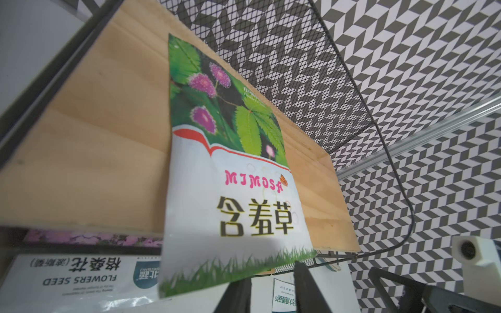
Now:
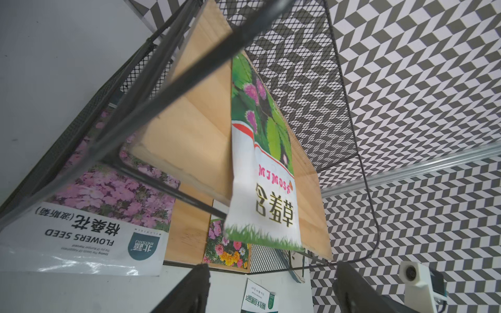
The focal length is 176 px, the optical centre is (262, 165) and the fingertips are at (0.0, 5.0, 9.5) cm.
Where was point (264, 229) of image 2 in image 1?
[241, 254]
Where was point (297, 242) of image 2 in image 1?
[305, 247]
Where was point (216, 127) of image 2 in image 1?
[144, 144]
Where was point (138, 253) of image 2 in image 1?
[144, 281]
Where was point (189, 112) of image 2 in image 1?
[88, 138]
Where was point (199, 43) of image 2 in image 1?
[110, 44]
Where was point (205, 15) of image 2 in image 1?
[127, 9]
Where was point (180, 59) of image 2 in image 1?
[73, 72]
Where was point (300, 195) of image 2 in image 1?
[302, 187]
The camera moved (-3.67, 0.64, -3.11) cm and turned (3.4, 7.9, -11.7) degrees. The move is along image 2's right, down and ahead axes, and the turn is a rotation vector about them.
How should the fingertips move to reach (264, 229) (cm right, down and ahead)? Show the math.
Match in image 1: (241, 254)
Lens distortion: small
Corrected for the turn = (241, 254) rotated by (-3.4, -7.9, 11.7) degrees = (195, 262)
Shift in x = 195 - 264 = -69 px
Pixels from centre = 195 - 262 = -67 px
Depth = (focal length · move right - pixels from centre · move ahead) / shift = (176 · (-3.67) - (-67) · (-3.11)) / (-69) = (-645.92 - 208.37) / (-69) = -854.29 / (-69) = 12.4 cm
Right of the camera ≈ 0.1 cm
Down from the camera ≈ 4.3 cm
From the fingertips = (right, down, depth) - fingertips = (0.1, 4.3, 12.4) - (0.0, 5.0, 9.5) = (0.1, -0.7, 2.9) cm
Between the fingers? no
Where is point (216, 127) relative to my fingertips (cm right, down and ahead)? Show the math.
Match in image 1: (144, 144)
Lens distortion: small
Corrected for the turn = (144, 144) rotated by (-3.4, -7.9, 11.7) degrees = (113, 124)
Shift in x = 113 - 216 = -103 px
Pixels from centre = 113 - 262 = -149 px
Depth = (focal length · move right - pixels from centre · move ahead) / shift = (176 · (-3.67) - (-149) · (-3.11)) / (-103) = (-645.92 - 463.39) / (-103) = -1109.31 / (-103) = 10.8 cm
Right of the camera ≈ -2.8 cm
Down from the camera ≈ -2.1 cm
From the fingertips = (right, down, depth) - fingertips = (-2.8, -2.1, 10.8) - (0.0, 5.0, 9.5) = (-2.8, -7.1, 1.3) cm
Between the fingers? no
